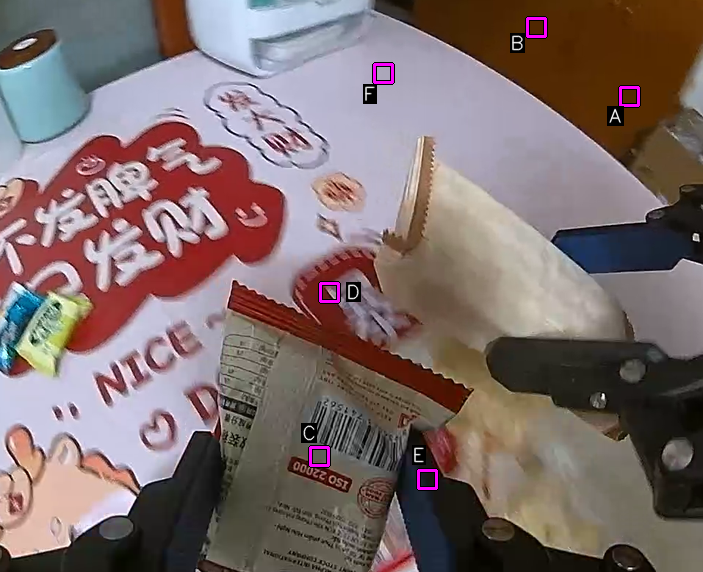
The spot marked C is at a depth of 0.103 m.
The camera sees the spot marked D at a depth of 0.381 m.
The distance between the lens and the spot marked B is 1.632 m.
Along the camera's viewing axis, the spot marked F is 0.612 m out.
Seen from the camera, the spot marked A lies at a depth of 1.472 m.
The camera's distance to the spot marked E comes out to 0.092 m.
